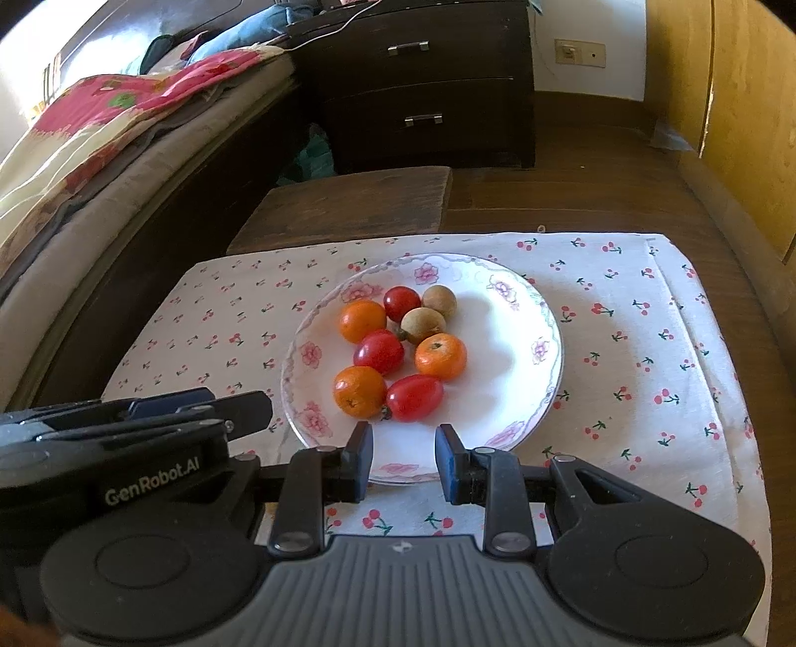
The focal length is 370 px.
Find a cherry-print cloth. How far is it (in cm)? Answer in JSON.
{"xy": [647, 403], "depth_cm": 20.7}
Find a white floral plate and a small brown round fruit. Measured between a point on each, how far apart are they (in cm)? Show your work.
White floral plate: pixel (507, 326), depth ≈ 26.0 cm
Small brown round fruit: pixel (438, 297), depth ≈ 26.9 cm
Difference across the image ≈ 5.4 cm
Depth difference = 26.9 − 26.0 = 0.9 cm
Straight-line distance = √(difference across the image² + depth difference²) = √(5.4² + 0.9²) = 5.5 cm
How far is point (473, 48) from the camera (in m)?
0.626
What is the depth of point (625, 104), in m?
0.892
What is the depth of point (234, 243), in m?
0.444
